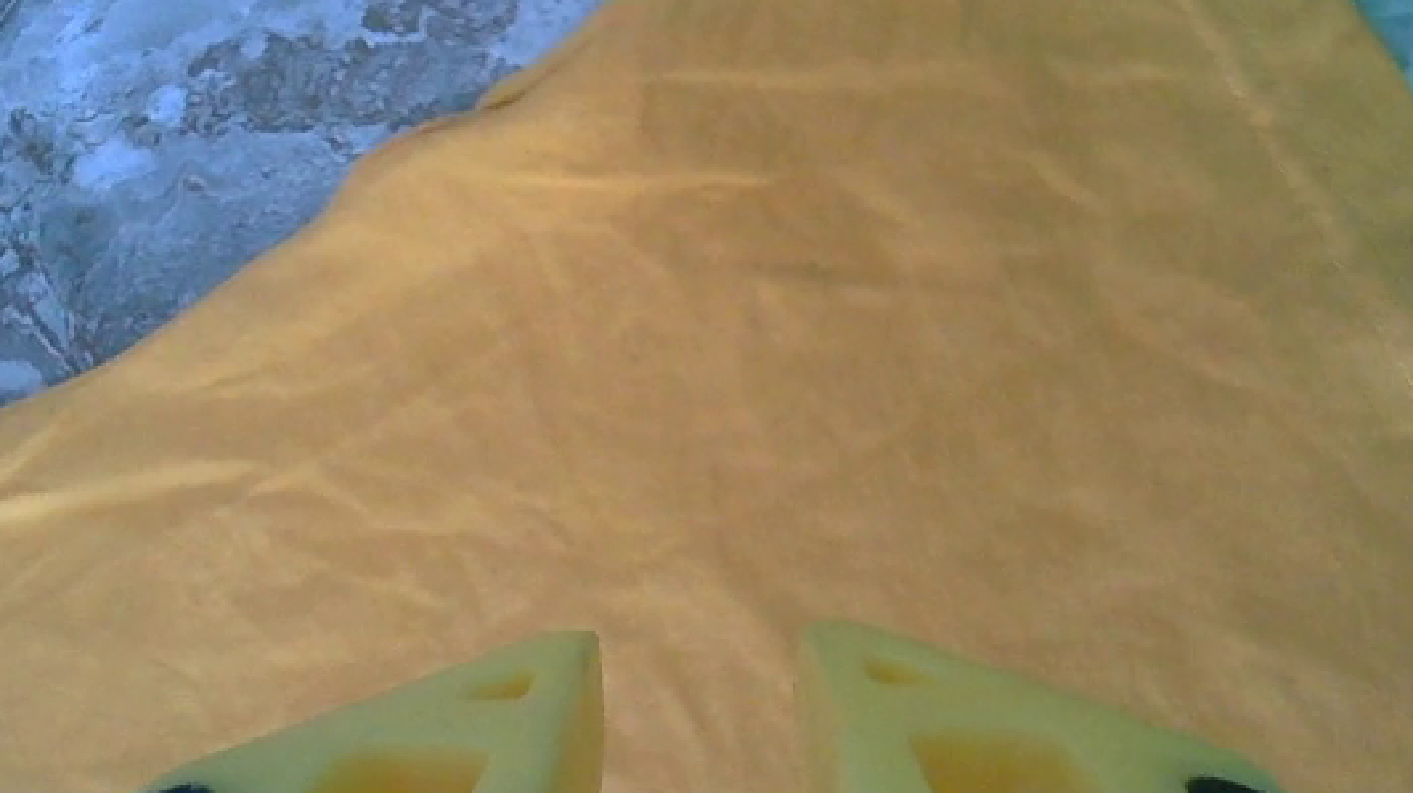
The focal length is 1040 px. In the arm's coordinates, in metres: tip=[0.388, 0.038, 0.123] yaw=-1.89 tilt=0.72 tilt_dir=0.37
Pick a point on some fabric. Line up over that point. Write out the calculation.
Fabric: at (982, 266)
Where the gripper would land: (984, 520)
Error right in the picture ≈ 0.002 m
Error up in the picture ≈ 0.045 m
Picture right, in the arm's axes = (cos(yaw), sin(yaw)) = (cos(-1.89), sin(-1.89)) = (-0.314, -0.949)
Picture up, in the arm's axes = (-sin(yaw), cos(yaw)) = (0.949, -0.314)
Move = error right × picture right + error up × picture up = 0.002 × (-0.314, -0.949) + 0.045 × (0.949, -0.314) = (0.042, -0.016) m
Goal = tip + move = (0.388, 0.038) + (0.042, -0.016) = (0.430, 0.022) m
Length of the move = √(0.042² + (-0.016)²) = 0.045 m
Lined up before the move (within 0.02 m)? 0.045 ≥ 0.02, so no
